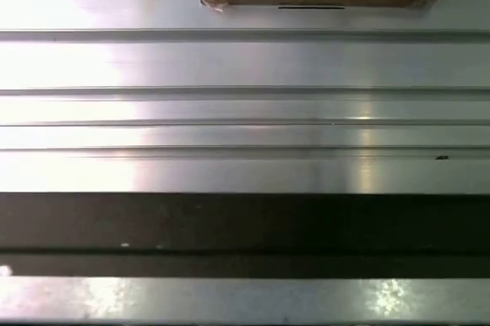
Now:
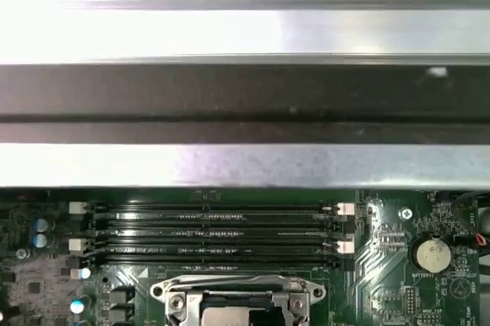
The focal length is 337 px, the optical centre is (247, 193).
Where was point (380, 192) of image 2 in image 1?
hidden
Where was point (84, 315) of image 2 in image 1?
out of view
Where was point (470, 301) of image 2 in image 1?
out of view
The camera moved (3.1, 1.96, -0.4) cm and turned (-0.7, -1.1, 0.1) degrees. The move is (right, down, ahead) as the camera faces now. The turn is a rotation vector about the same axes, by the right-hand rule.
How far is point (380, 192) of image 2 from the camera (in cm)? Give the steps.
Match in image 1: hidden, so can't triangulate
Depth by eye ≈ 19.8 cm
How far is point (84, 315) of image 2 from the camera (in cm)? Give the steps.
Match in image 1: out of view, so can't triangulate
Depth by eye ≈ 19.7 cm
